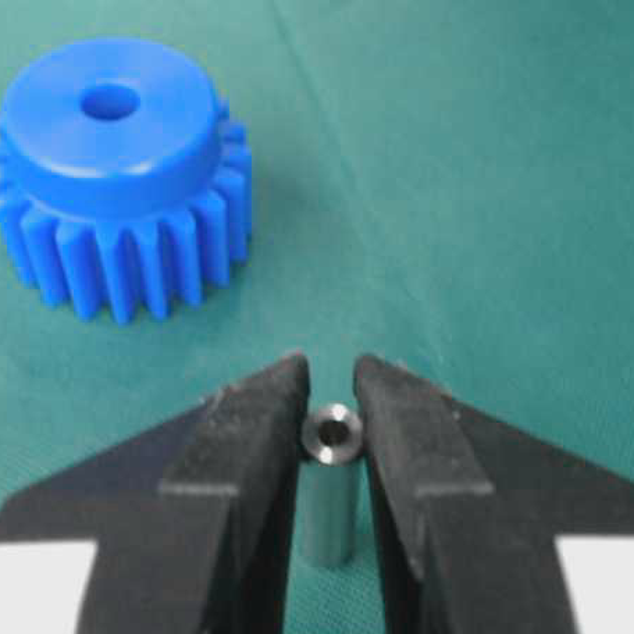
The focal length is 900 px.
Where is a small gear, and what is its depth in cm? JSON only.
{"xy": [116, 174], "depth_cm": 19.9}
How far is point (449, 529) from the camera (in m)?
0.08
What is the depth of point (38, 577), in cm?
7.0
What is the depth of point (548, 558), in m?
0.07
